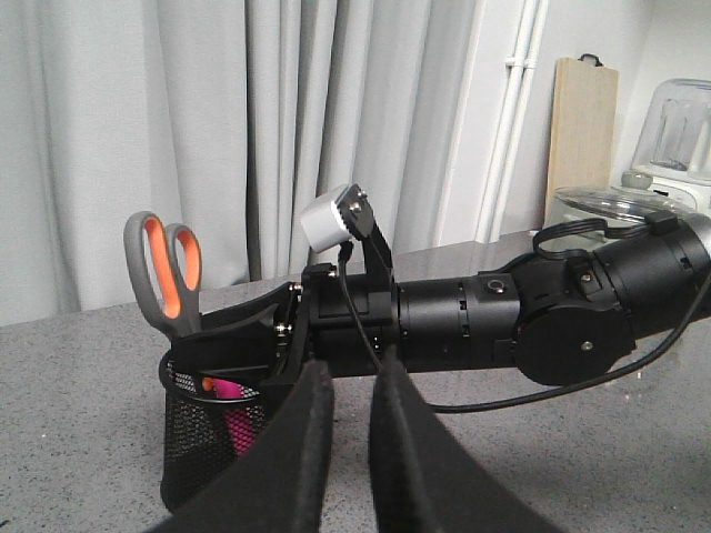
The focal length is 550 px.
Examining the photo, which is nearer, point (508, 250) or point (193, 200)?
point (193, 200)

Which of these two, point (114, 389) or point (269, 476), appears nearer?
point (269, 476)

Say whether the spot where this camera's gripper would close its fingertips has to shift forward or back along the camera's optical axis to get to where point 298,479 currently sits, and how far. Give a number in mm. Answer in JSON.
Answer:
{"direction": "back", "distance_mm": 46}

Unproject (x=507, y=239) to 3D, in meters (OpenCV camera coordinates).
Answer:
(0.317, -0.011, 1.152)

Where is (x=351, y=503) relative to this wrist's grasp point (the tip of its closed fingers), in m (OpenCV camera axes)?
(-0.003, 0.152, 0.278)

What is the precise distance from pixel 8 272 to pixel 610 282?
54.5cm

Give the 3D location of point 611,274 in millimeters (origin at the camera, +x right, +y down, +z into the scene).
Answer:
(140, 17, 303)

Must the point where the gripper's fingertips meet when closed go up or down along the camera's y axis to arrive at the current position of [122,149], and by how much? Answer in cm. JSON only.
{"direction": "up", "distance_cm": 13.3}

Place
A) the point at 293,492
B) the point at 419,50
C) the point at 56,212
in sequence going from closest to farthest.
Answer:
1. the point at 293,492
2. the point at 56,212
3. the point at 419,50

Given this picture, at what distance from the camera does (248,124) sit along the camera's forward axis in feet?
2.390

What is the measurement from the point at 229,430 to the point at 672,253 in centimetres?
27.4

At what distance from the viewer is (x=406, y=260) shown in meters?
0.932

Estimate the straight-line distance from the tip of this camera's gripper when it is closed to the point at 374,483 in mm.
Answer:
17

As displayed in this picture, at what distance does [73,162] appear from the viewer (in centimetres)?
56.9

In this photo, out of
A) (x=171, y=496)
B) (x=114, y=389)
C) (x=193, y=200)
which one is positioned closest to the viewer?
(x=171, y=496)

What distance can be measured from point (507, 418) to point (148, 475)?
31.8 centimetres

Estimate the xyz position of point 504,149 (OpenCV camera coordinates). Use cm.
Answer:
(28.8, -18.4, 106.3)

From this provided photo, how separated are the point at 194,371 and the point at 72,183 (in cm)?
33.7

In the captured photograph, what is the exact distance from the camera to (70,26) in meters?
0.526

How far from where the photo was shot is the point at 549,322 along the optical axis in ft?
0.968

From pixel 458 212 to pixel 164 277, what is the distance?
787mm

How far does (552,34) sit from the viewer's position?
1.086 metres

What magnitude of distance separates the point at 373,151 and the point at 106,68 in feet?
1.400

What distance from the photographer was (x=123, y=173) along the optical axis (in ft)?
1.935

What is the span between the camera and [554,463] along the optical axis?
0.468 meters

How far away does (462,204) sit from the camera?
1049 millimetres

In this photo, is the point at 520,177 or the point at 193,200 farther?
the point at 520,177
